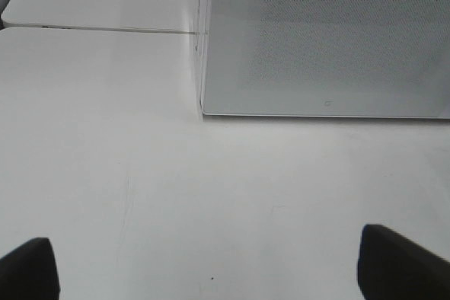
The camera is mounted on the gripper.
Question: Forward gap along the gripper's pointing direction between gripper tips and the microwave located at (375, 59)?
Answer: I'd say 32.2 centimeters.

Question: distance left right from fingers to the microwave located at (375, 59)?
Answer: Best guess: 18.4 centimeters to the right.

